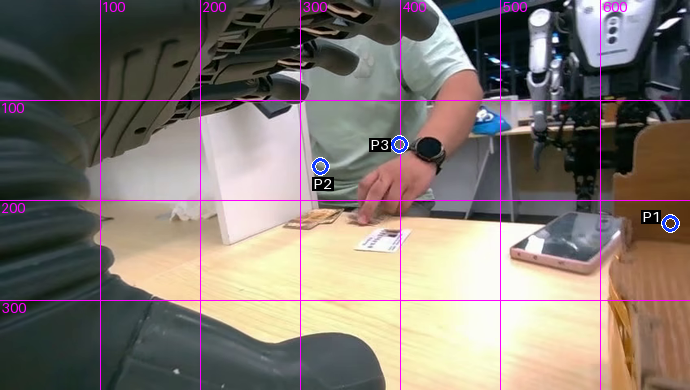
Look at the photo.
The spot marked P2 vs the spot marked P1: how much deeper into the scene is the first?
781 millimetres
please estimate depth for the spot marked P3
920 millimetres
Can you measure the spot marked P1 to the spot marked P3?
764 millimetres
